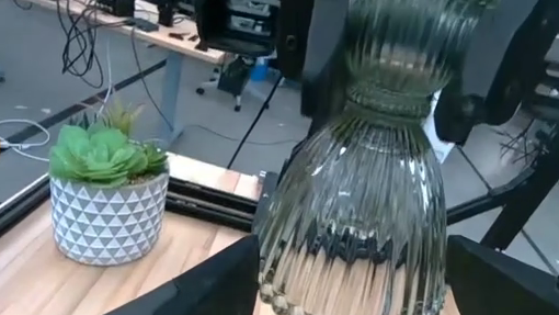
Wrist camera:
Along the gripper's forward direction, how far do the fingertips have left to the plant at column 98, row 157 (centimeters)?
approx. 29.4cm

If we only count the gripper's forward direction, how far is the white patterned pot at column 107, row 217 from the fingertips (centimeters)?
approx. 28.7cm

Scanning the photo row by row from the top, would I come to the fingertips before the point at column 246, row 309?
yes

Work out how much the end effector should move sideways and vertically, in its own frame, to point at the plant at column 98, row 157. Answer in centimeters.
27.0cm left and 4.5cm down

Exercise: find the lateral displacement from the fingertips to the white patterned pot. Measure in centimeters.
26.9cm left

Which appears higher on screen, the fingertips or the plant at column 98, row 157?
the plant at column 98, row 157

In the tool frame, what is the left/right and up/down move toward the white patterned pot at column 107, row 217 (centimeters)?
26.9cm left and 11.7cm down

